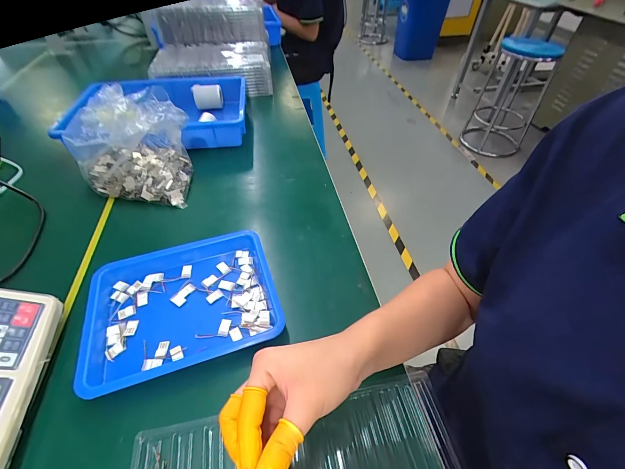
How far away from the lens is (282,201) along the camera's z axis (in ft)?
1.728

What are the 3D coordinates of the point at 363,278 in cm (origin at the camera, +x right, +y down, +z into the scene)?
(6.9, 6.0, 41.2)

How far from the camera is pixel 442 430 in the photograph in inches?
11.51

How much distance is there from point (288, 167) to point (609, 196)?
47.2 centimetres

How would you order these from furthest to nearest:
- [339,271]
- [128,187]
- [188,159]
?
1. [188,159]
2. [128,187]
3. [339,271]

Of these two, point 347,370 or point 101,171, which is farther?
point 101,171

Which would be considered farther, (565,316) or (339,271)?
(339,271)

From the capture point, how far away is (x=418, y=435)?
0.965 feet

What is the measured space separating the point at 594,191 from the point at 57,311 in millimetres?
521

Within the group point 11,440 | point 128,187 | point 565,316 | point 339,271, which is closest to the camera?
point 565,316

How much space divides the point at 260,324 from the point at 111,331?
0.175m

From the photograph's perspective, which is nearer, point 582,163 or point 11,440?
point 582,163

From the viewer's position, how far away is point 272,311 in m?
0.371

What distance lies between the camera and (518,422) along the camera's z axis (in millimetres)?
209

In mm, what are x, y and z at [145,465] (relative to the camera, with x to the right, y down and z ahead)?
(-151, 208, 272)

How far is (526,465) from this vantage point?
0.659ft

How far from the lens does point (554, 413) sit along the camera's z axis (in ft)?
0.605

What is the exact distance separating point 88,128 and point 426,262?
2.475m

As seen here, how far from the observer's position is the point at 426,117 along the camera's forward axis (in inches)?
93.92

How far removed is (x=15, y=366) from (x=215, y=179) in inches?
15.07

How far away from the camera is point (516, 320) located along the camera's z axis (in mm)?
234

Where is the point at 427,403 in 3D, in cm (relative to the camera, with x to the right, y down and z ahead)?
(11.7, 17.2, 30.8)

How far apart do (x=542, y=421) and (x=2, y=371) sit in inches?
17.95
